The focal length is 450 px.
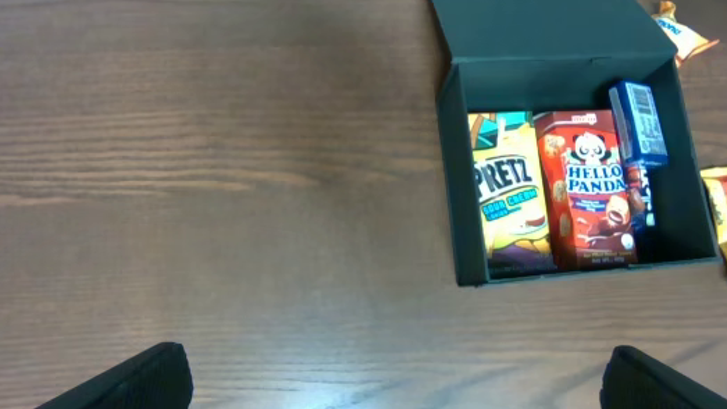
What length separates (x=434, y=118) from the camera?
441mm

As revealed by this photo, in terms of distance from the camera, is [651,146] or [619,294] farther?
[619,294]

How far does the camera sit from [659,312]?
0.41 meters

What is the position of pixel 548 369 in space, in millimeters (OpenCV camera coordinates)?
(169, 150, 398)

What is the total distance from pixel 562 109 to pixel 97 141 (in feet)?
1.47

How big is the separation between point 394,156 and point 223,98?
0.565 ft

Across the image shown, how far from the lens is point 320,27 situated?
457 millimetres

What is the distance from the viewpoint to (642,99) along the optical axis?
39.0 cm

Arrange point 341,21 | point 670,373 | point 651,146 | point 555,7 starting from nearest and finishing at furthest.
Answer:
1. point 670,373
2. point 651,146
3. point 555,7
4. point 341,21

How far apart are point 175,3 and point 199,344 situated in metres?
0.33

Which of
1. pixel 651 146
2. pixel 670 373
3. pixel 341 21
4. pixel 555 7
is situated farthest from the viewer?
pixel 341 21

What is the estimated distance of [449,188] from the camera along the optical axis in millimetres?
421

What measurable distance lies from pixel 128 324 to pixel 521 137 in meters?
0.39

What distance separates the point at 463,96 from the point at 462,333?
0.683ft

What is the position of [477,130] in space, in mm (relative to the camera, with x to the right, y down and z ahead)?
(105, -68, 408)

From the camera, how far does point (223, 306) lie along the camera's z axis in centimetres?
40.3

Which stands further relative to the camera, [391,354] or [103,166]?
[103,166]

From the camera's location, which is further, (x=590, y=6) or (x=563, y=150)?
(x=590, y=6)

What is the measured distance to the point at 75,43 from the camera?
44.7 centimetres

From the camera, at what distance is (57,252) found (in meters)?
0.41

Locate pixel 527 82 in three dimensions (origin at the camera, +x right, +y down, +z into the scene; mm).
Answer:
(149, -110, 401)

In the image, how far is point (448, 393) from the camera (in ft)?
1.29

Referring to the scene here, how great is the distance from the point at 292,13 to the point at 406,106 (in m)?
0.15
